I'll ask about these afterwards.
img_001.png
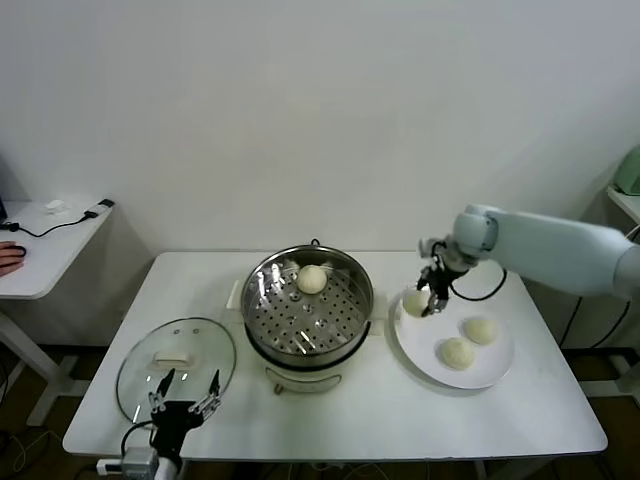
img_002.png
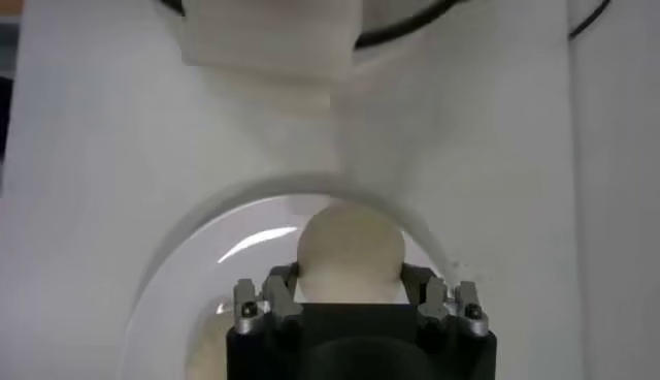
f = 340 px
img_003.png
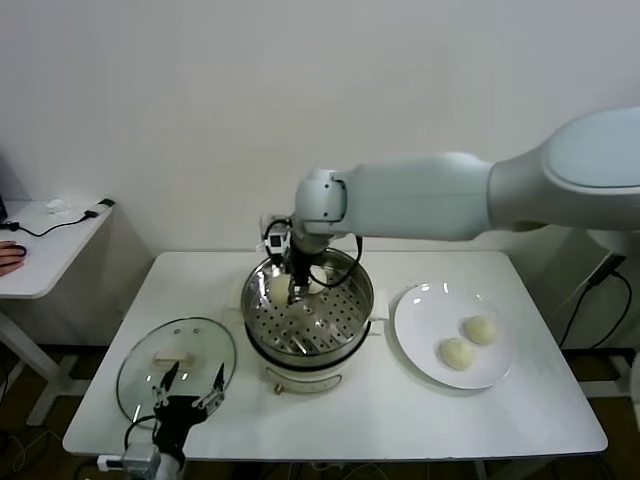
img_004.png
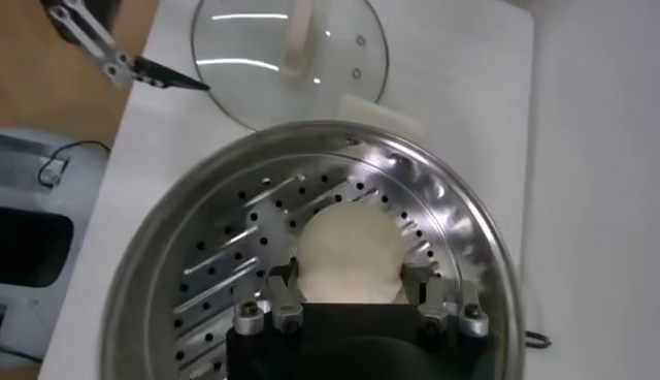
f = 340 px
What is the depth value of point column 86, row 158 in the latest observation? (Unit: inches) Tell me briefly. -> Its depth is about 34.0 in.
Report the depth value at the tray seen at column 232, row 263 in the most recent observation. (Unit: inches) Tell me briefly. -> I'd estimate 11.1 in.
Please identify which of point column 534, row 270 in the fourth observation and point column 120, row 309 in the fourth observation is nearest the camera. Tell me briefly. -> Closer: point column 120, row 309 in the fourth observation
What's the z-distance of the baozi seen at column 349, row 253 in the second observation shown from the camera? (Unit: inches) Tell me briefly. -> I'd say 8.5 in.
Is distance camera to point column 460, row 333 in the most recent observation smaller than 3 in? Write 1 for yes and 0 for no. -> 0
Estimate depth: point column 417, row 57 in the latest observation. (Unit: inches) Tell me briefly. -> 20.7 in or so.
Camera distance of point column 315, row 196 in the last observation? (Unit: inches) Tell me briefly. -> I'd say 11.7 in.
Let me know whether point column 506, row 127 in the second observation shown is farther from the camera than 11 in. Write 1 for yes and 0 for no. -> 1
